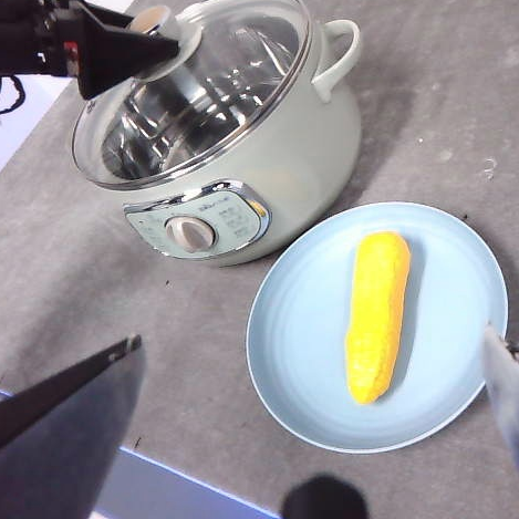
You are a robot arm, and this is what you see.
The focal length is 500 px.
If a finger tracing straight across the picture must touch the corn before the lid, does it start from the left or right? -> right
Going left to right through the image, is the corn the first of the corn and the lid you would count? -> no
